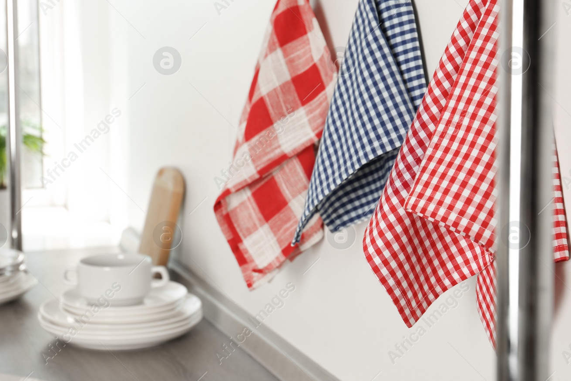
[request] real length of the white cup?
Options: 16 cm | 36 cm | 11 cm | 24 cm
[reply] 16 cm
[request] Give me the depth of the red checkered kitchen towel located at (x=449, y=178).
Options: 507 cm | 105 cm | 230 cm | 48 cm
[reply] 105 cm
[request] Give an estimate of the distance between the blue checkered kitchen towel located at (x=367, y=107) and the white plate located at (x=121, y=341).
Options: 56 cm | 26 cm
[reply] 56 cm
[request] Give the true size of the white plate located at (x=121, y=341) along its longest axis.
Options: 43 cm | 23 cm | 12 cm
[reply] 23 cm
